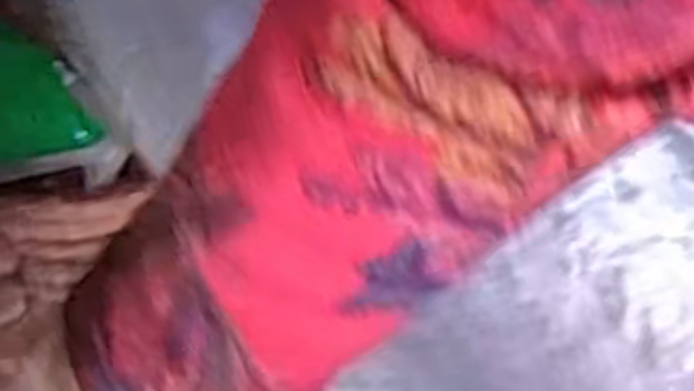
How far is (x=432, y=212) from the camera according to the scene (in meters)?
0.33

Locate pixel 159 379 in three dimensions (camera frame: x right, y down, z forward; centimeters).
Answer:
(-5.7, 5.5, 38.0)

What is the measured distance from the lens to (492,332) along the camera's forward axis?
1.474 ft

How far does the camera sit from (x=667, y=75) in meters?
0.29

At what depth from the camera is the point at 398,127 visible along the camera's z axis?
0.30 m

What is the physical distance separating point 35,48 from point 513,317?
0.36 m

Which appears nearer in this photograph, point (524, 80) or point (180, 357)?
point (524, 80)

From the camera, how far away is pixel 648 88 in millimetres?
288

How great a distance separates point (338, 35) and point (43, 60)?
0.43 m

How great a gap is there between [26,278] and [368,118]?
1.349ft

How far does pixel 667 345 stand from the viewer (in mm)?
386

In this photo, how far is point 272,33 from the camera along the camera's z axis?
315mm

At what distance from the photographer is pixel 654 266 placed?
387mm

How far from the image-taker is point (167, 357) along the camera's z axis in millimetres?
376

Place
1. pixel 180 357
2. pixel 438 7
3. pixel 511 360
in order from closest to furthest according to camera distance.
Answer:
pixel 438 7
pixel 180 357
pixel 511 360

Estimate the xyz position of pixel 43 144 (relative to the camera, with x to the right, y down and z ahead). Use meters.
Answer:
(-0.167, -0.028, 0.686)

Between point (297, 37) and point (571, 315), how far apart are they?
149mm

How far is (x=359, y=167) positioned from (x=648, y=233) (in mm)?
118

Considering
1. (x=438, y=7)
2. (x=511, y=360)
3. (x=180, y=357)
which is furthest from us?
(x=511, y=360)

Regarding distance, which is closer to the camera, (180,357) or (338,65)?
(338,65)

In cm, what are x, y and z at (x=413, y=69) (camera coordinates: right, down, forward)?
(1.4, -2.8, 28.2)

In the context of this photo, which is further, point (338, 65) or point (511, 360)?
point (511, 360)

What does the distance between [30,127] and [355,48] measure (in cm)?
43.4
